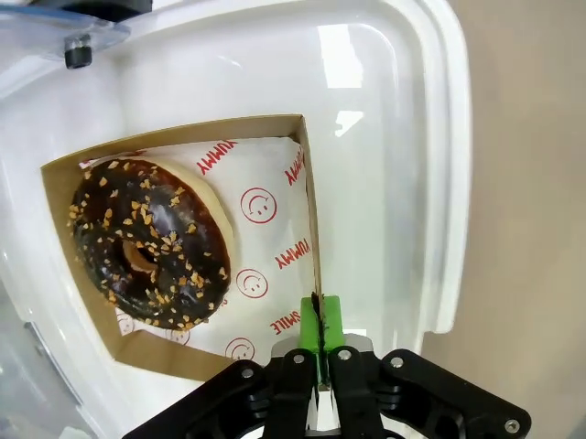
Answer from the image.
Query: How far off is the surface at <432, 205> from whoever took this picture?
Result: 136 millimeters.
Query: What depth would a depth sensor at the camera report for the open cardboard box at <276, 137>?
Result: 148 millimeters.
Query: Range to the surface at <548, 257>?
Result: 165 millimeters.
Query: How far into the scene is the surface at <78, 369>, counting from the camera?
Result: 229 millimeters.
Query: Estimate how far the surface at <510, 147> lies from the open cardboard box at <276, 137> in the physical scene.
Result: 123 millimeters.
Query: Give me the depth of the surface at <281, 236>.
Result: 165 millimeters.
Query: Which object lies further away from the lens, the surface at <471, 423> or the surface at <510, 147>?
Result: The surface at <510, 147>.
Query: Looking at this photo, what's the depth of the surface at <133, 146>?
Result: 146 millimeters.
